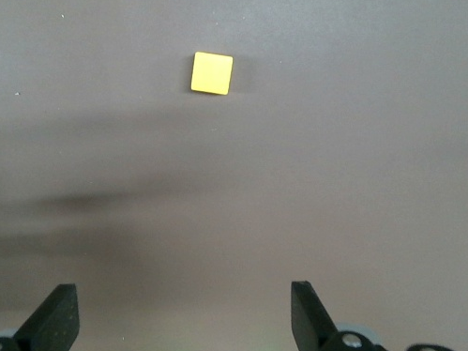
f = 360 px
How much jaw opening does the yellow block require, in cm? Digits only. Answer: 5.2
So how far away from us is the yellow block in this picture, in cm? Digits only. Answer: 49.1
